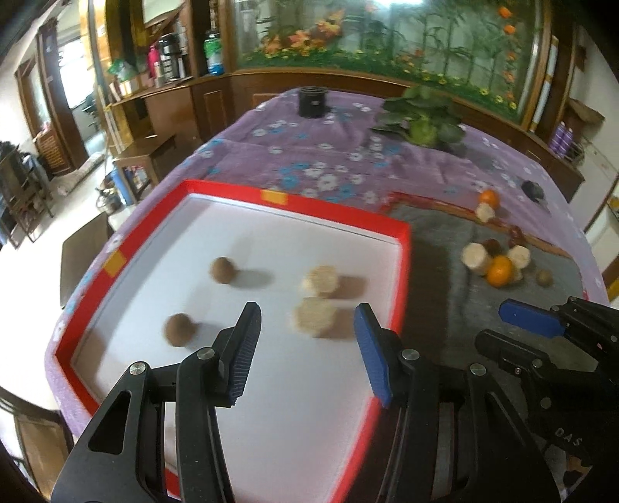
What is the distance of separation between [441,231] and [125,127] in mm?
2154

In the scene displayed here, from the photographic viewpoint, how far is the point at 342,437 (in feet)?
0.389

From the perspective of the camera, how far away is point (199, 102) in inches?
43.01

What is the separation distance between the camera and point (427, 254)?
0.217 metres

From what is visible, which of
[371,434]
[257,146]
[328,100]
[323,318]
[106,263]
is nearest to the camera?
[371,434]

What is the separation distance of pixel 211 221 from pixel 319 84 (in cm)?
116.9

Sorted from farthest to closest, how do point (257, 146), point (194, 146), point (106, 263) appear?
point (194, 146)
point (257, 146)
point (106, 263)

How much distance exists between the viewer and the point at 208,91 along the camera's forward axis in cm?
106.6

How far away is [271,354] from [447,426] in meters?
0.145

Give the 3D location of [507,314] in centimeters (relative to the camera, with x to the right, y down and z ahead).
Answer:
(15.0, 4.6, 12.6)

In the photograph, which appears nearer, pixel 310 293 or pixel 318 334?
pixel 318 334

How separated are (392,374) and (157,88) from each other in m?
1.745

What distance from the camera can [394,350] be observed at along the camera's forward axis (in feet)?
0.264

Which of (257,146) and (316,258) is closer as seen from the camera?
(316,258)

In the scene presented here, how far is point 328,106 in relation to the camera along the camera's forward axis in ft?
1.513

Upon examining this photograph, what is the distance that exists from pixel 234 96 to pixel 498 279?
4.973 feet

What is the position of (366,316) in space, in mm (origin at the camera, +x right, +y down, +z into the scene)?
(27, 29, 104)

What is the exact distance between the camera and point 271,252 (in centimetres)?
21.3

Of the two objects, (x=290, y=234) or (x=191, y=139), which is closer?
(x=290, y=234)

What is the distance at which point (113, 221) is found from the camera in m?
1.307

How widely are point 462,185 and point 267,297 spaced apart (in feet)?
1.068

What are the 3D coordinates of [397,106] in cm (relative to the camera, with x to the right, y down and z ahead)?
(16.0, -25.7, 33.9)

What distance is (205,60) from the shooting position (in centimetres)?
100.0
